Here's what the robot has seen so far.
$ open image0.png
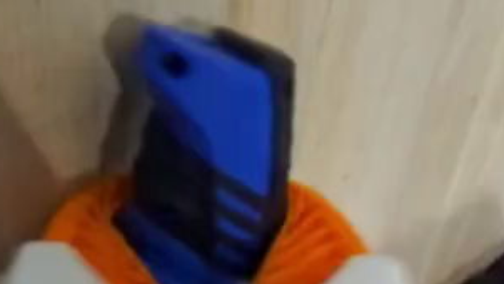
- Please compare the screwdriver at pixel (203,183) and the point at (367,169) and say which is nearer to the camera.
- The screwdriver at pixel (203,183)
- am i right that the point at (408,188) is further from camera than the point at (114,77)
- Yep
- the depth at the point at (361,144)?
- About 27.8 cm
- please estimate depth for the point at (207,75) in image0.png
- About 16.6 cm
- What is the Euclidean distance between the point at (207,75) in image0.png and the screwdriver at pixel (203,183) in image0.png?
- About 3.0 cm
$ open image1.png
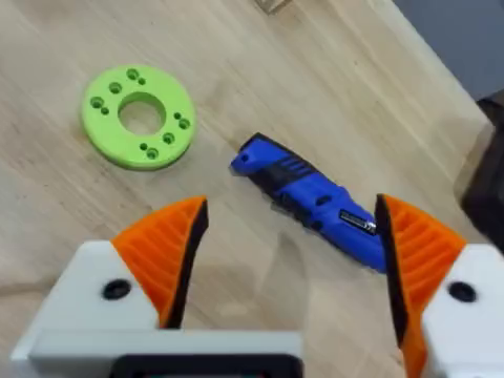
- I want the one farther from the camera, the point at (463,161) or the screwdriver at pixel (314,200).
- The point at (463,161)
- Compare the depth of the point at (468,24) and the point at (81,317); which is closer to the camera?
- The point at (81,317)
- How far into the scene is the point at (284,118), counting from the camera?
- About 39.9 cm
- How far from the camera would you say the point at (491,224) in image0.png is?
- About 45.4 cm
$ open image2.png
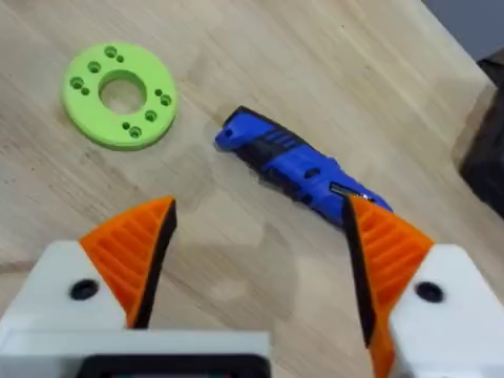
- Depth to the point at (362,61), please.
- About 43.5 cm
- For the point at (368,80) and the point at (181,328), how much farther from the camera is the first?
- About 11.0 cm
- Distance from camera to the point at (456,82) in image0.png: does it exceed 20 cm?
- Yep
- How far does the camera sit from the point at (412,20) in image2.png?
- About 47.3 cm
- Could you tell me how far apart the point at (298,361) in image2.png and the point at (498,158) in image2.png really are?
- About 30.4 cm
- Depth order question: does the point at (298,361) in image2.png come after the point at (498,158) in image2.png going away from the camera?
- Nope
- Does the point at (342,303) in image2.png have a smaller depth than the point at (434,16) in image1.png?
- Yep
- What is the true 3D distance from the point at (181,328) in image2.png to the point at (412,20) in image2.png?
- About 44.1 cm
